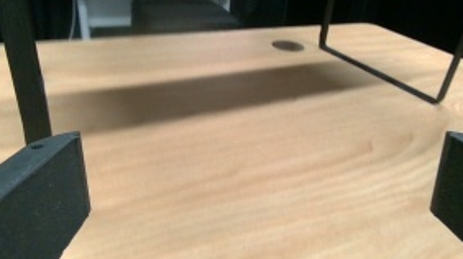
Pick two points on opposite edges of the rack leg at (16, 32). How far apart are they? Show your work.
True span ≈ 1.6 cm
Edges: (3, 35), (31, 29)
Apparent span = sqrt((31 - 3)^2 + (35 - 29)^2) = 29 px
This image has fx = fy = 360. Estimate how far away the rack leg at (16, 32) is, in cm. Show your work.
Depth = focal length * true span / apparent span = 360 * 1.6 / 29 = 19.9 cm
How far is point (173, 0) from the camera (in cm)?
159.6
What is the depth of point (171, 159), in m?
0.299
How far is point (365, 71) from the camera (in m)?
0.538
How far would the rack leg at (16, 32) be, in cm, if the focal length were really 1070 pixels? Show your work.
Depth = focal length * true span / apparent span = 1070 * 1.6 / 29 = 59.0 cm
